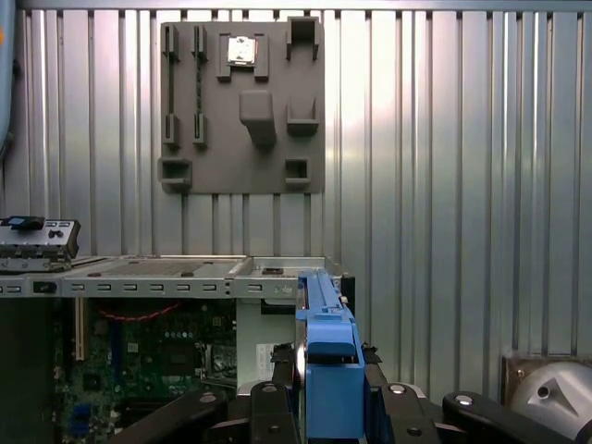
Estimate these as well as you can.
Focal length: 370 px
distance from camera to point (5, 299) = 14.8 inches
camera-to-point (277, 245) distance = 18.7 inches
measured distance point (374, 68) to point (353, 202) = 6.9 inches
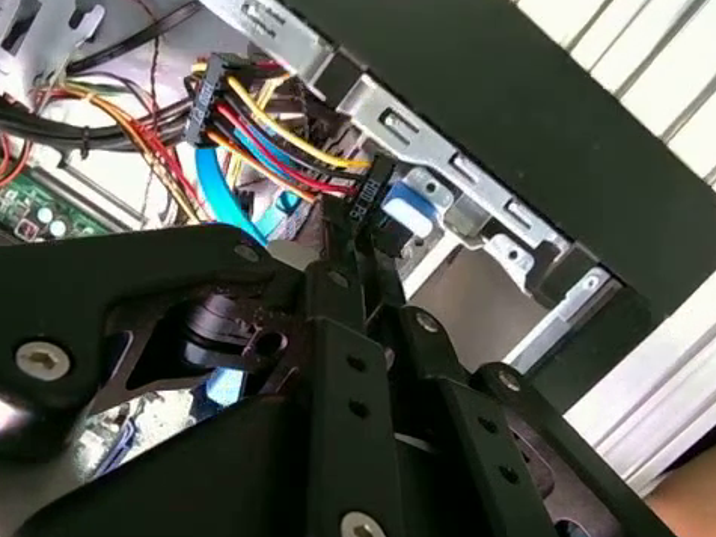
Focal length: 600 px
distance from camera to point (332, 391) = 3.2 inches
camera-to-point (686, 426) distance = 17.3 inches
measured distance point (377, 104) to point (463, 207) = 2.0 inches
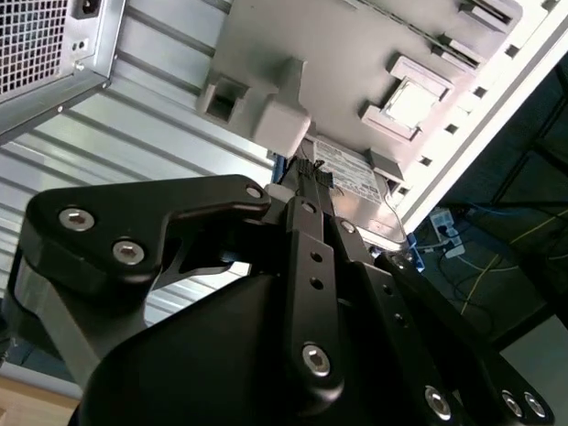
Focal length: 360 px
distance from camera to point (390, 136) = 13.4 inches
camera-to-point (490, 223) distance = 52.3 inches
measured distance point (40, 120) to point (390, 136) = 11.3 inches
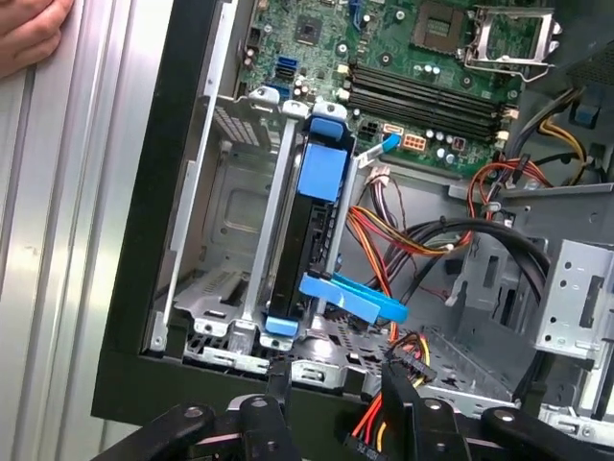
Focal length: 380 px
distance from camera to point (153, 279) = 7.2 inches
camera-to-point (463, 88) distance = 13.6 inches
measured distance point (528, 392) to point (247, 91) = 12.0 inches
